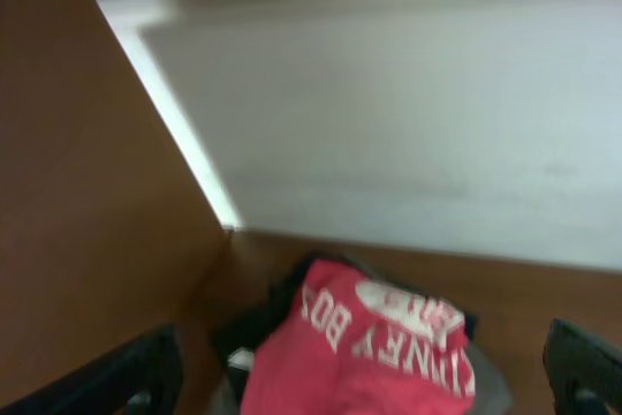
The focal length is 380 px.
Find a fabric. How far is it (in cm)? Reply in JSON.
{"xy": [363, 356], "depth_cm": 34.9}
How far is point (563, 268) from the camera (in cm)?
54.3
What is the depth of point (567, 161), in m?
0.434
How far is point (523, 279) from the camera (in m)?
0.538
